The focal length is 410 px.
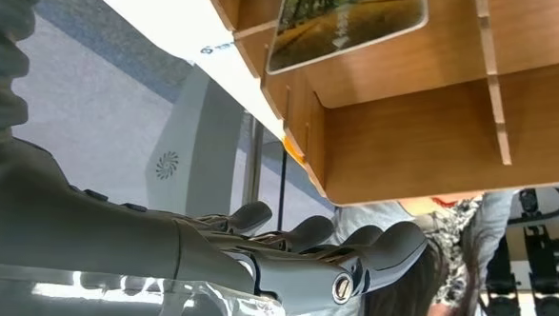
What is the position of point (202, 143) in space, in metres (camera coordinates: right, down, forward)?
(-0.243, -0.048, 1.316)

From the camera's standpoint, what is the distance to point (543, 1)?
0.181 m

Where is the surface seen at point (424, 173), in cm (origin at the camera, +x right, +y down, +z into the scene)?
(7.7, 0.8, 21.5)

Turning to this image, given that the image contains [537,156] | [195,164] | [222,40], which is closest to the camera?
[537,156]

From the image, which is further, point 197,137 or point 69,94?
point 69,94

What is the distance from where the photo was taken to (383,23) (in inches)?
4.79

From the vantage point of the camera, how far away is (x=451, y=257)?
33.62 inches

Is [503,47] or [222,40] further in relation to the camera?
[222,40]

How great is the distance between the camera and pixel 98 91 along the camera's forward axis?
6.560 feet

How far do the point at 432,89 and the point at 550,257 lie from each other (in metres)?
1.967

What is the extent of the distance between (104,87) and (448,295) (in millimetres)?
1738

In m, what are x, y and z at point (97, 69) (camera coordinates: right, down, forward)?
(-0.799, -0.389, 1.825)

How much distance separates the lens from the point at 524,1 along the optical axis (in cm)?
18.3

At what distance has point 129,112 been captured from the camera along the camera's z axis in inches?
86.16

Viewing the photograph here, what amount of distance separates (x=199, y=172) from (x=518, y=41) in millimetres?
1148

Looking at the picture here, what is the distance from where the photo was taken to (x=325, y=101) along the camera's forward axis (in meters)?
0.253

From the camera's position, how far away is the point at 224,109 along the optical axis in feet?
4.668

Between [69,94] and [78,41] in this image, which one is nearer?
[78,41]

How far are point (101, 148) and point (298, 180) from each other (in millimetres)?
1361

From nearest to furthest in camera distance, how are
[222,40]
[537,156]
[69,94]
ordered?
[537,156]
[222,40]
[69,94]

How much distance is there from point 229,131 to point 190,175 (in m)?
0.251

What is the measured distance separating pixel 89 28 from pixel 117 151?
124.3 cm

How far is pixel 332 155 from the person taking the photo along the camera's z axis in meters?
0.246
